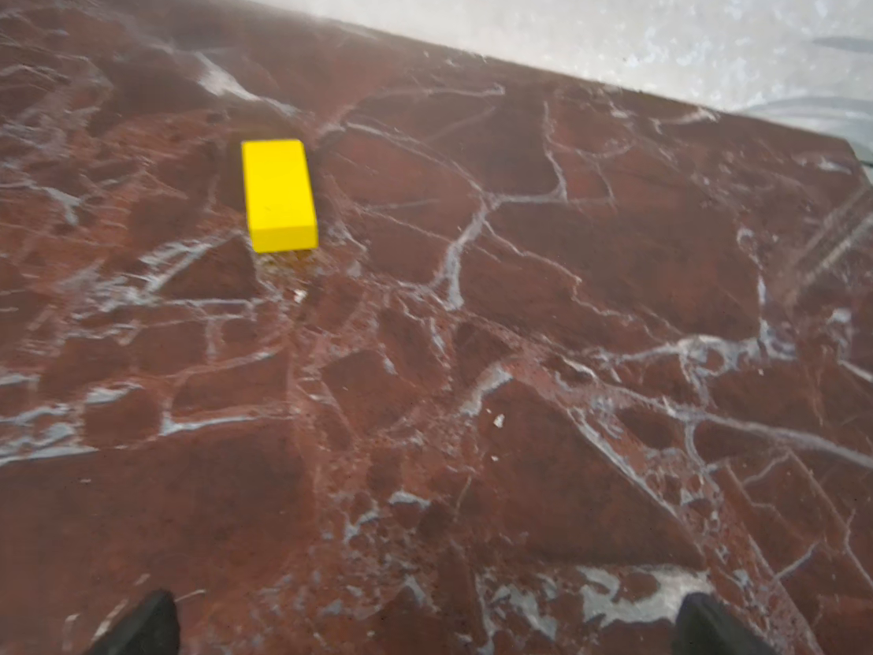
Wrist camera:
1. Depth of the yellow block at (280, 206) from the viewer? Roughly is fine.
25 cm
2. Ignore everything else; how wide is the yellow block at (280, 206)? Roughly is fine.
3 cm
